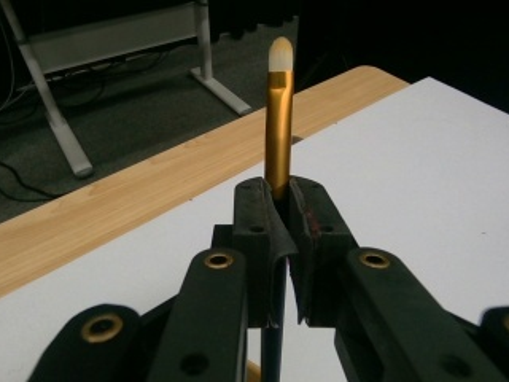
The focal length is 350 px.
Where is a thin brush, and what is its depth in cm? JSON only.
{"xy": [279, 128], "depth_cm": 10.1}
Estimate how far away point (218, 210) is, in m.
0.319
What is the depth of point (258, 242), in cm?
7.7
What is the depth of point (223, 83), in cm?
174.3
